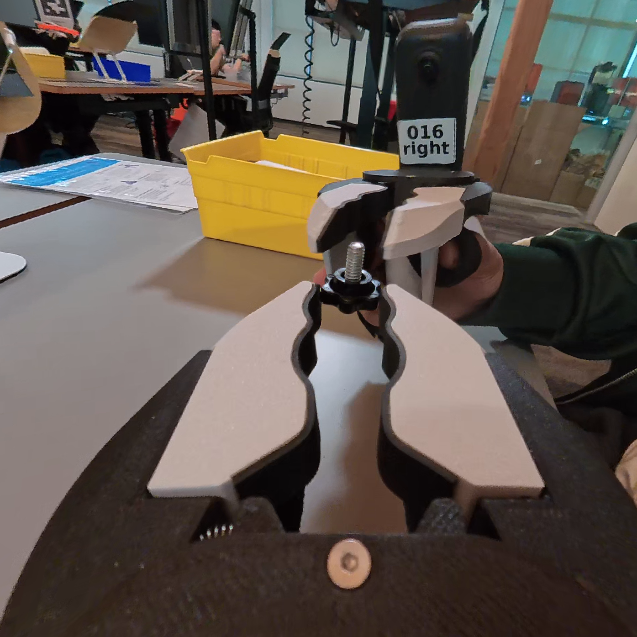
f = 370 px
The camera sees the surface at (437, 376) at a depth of 83mm.
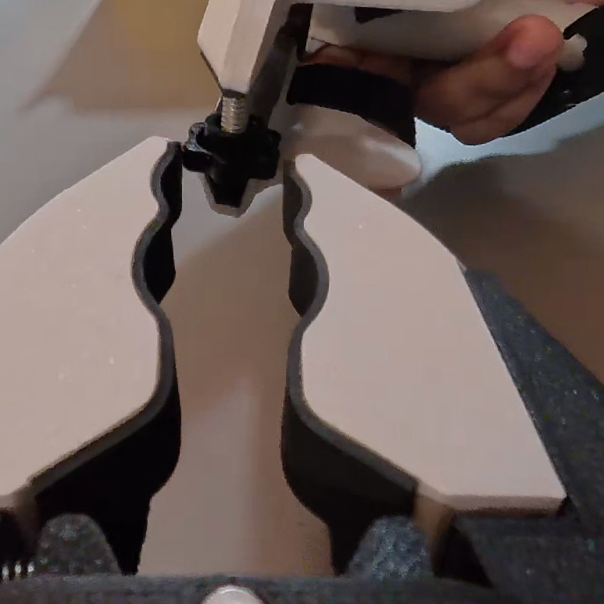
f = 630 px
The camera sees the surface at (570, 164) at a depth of 243mm.
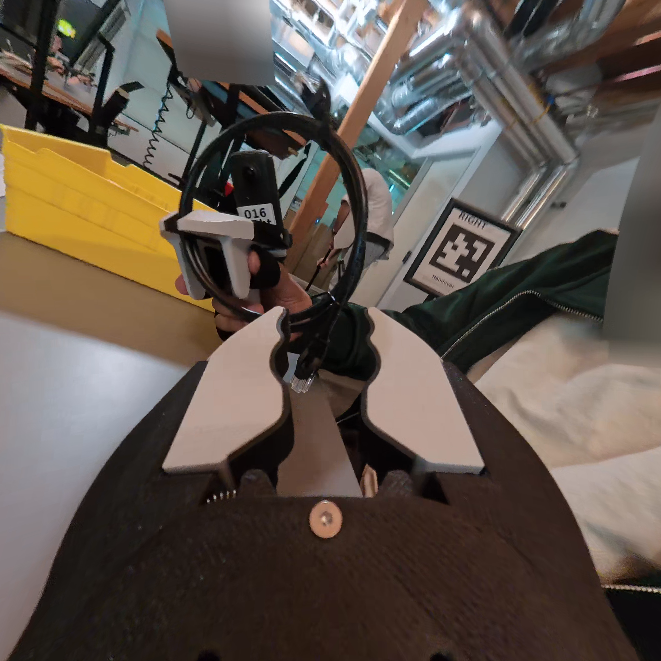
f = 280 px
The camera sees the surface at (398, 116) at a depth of 3618mm.
